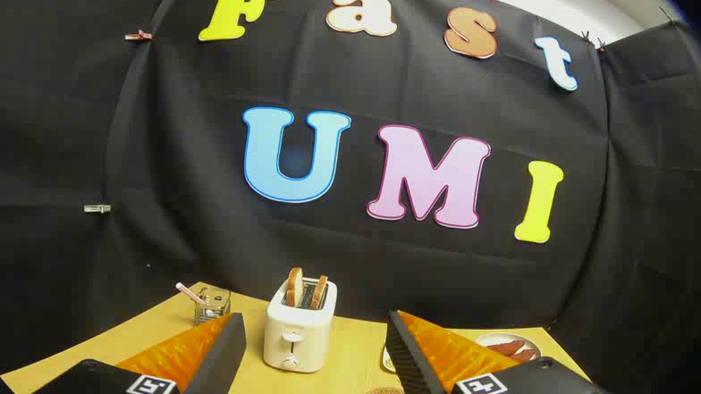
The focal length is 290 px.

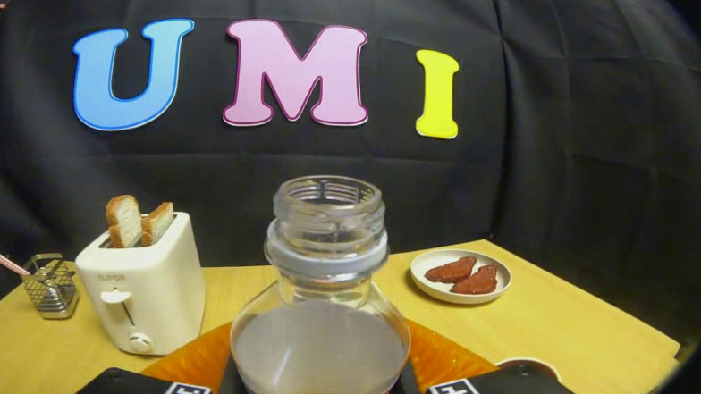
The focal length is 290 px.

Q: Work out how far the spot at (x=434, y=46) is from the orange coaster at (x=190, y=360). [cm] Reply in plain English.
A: Around 97.7 cm.
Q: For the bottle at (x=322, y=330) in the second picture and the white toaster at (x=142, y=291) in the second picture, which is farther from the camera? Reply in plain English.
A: That would be the white toaster.
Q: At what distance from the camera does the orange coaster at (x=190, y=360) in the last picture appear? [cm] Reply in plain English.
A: 8.2 cm, roughly.
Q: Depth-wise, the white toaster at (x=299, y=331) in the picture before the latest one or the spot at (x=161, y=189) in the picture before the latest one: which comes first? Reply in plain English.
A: The white toaster at (x=299, y=331) in the picture before the latest one.
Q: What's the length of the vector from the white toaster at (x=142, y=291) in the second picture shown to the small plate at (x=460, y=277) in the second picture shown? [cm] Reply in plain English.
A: Close to 50.1 cm.
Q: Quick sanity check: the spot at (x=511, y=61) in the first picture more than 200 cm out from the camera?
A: no
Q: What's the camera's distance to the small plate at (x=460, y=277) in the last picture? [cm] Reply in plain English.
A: About 50.2 cm from the camera.
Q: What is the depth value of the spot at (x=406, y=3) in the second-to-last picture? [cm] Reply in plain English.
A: 83.4 cm.
